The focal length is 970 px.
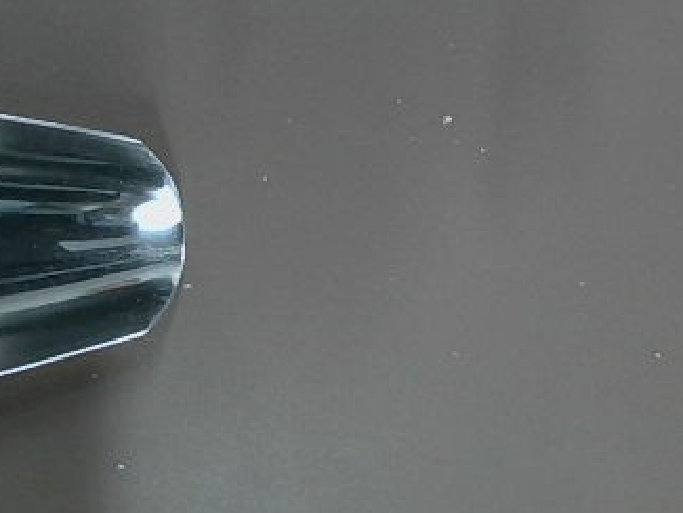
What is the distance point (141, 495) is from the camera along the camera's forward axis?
36.1 cm

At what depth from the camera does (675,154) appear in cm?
36.6

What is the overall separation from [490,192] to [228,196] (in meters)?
0.097

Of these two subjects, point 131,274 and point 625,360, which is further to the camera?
point 625,360

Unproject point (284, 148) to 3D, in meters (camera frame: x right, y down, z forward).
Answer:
(-0.021, -0.040, 0.356)

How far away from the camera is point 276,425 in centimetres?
36.3

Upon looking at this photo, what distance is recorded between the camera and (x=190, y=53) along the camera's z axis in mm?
351

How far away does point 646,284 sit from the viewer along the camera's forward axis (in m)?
0.369

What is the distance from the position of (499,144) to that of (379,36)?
2.34 inches

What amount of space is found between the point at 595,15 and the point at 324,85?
0.104 metres

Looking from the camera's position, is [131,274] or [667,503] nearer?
[131,274]

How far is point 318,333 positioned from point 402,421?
1.82 inches

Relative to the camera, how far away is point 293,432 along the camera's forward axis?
36.4 cm

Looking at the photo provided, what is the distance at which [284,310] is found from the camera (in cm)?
36.0

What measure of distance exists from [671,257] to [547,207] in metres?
0.051

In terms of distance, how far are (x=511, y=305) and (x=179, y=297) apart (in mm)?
124

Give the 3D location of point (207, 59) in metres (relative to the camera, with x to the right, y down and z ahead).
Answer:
(-0.049, -0.072, 0.352)

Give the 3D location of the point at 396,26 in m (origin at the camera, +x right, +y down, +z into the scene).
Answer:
(0.020, -0.084, 0.356)

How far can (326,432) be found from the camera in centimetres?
36.5

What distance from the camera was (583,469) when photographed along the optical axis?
14.66 inches
